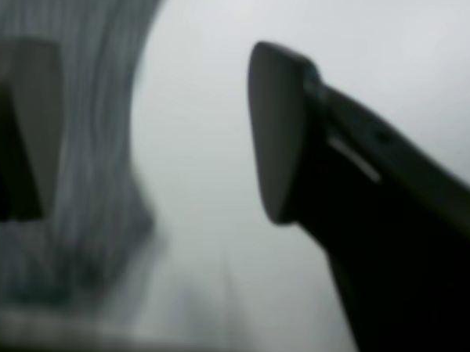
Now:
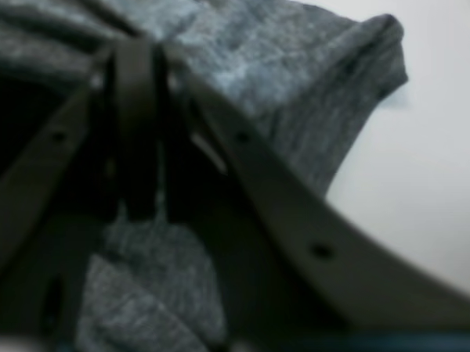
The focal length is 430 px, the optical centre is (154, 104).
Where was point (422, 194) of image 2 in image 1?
[245, 25]
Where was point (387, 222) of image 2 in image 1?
[212, 55]
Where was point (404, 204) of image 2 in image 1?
[228, 36]
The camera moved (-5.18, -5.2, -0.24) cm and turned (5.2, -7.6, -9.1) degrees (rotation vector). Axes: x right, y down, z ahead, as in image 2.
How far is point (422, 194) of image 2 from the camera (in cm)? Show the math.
Match in image 1: (245, 25)
Lens distortion: small
Without the rotation = (245, 25) rotated by (-5.2, 7.6, 9.1) degrees = (314, 83)
Disparity in y = 83 - 194 = -111 px
Pixels from centre = 83 - 104 = -21 px
Depth = (focal length · move down - pixels from centre · move ahead) / disparity = (430 · (-5.2) - (-21) · (-0.24)) / (-111) = (-2236 - 5.04) / (-111) = -2241.04 / (-111) = 20.2 cm
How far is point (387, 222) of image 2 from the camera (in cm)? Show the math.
Match in image 1: (212, 55)
Lens distortion: small
Without the rotation = (212, 55) rotated by (-5.2, 7.6, 9.1) degrees = (275, 108)
Disparity in y = 108 - 222 = -114 px
Pixels from centre = 108 - 104 = 4 px
Depth = (focal length · move down - pixels from centre · move ahead) / disparity = (430 · (-5.2) - 4 · (-0.24)) / (-114) = (-2236 - (-0.96)) / (-114) = -2235.04 / (-114) = 19.6 cm
